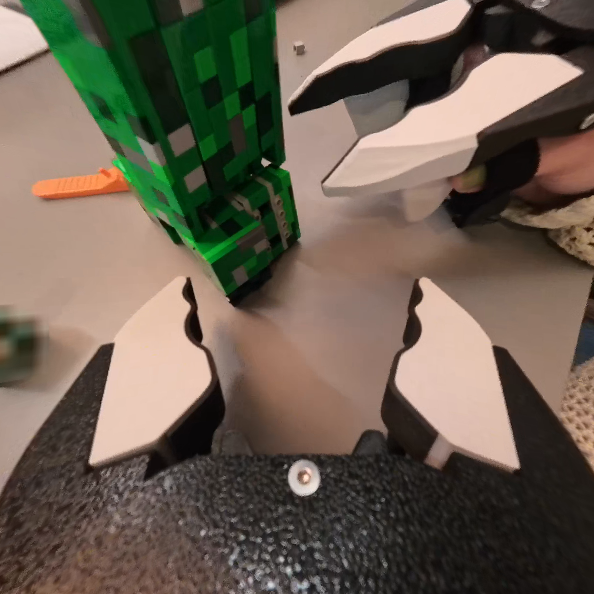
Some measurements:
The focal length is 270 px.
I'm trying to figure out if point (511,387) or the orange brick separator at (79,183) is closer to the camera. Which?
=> Point (511,387).
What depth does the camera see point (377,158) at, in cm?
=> 10.0 cm.
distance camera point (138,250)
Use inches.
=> 7.2 in.
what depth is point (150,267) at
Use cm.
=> 17.8 cm.
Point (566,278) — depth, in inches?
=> 6.9 in.
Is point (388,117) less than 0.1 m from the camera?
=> No.
